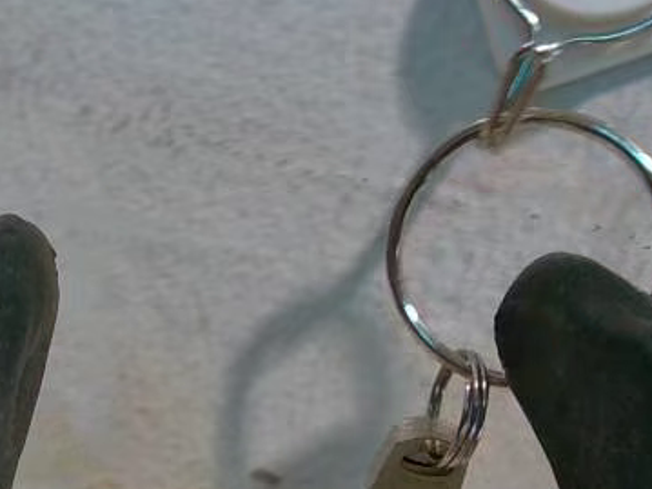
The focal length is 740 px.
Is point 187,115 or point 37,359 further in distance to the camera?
point 187,115

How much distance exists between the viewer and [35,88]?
0.153 metres

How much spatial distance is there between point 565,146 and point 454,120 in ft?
0.060

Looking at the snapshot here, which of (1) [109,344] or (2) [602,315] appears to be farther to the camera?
(1) [109,344]

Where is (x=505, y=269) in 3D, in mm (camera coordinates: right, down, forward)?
(31, 5, 134)

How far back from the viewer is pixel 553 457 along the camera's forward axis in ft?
0.303

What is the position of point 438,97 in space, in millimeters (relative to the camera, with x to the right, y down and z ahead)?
(19, -25, 131)

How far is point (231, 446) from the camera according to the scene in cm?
15.6

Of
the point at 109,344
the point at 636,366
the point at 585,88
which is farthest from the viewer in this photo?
the point at 109,344

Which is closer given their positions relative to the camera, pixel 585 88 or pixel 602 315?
pixel 602 315

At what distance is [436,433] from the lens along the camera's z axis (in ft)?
0.417

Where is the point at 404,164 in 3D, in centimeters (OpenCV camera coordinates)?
(1.4, -1.4, 13.5)

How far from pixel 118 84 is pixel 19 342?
81mm

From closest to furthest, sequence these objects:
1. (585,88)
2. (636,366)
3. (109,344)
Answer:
1. (636,366)
2. (585,88)
3. (109,344)

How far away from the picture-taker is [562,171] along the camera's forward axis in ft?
0.422

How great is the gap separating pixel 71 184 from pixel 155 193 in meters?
0.020

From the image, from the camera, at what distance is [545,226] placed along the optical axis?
0.429 ft

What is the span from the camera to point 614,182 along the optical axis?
0.127 m

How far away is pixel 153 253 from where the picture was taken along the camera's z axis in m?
0.153

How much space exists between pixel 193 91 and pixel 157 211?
0.026m

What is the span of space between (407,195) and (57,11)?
8.1cm

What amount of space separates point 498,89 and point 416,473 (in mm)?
63

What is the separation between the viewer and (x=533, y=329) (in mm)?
97
